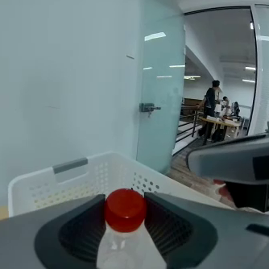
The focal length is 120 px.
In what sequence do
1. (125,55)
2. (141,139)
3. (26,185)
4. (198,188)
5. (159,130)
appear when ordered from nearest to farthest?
(26,185) < (125,55) < (141,139) < (159,130) < (198,188)

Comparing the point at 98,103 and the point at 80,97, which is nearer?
the point at 80,97

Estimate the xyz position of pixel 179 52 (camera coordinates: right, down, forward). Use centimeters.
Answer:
(55.5, -98.9, 128.1)

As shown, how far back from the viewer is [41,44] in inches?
17.09

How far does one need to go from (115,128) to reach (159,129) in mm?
552

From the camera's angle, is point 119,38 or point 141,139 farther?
point 141,139

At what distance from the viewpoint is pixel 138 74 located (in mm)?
990

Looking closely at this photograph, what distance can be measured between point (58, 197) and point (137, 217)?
234 mm

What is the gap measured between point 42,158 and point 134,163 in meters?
0.625

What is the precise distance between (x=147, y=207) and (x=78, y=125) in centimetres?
74.3

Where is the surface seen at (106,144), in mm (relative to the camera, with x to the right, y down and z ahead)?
(-219, 80, 941)

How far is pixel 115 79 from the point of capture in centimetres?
84.4

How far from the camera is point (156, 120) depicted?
123.7 cm

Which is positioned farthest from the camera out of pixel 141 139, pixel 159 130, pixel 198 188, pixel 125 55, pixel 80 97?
pixel 198 188

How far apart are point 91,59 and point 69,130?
0.476 meters

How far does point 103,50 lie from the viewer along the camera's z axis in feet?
2.318

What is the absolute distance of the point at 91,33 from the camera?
23.90 inches

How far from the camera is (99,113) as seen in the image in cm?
82.1

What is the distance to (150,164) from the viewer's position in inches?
55.36

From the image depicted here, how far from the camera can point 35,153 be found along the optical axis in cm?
55.8

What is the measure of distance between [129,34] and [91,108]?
67.7cm

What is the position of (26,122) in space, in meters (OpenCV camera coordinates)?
(-0.556, -0.061, 0.490)

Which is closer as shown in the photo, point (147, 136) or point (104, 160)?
point (104, 160)
